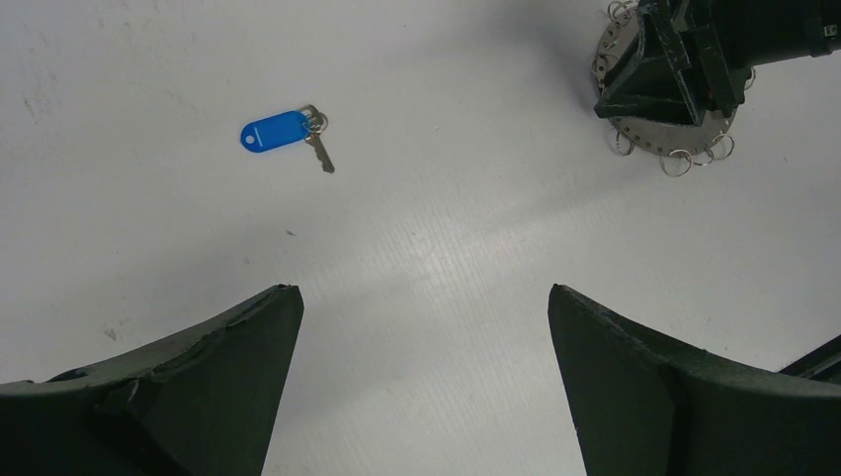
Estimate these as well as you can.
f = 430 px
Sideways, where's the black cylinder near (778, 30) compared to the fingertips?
Roughly 7.3 inches right for the black cylinder near (778, 30).
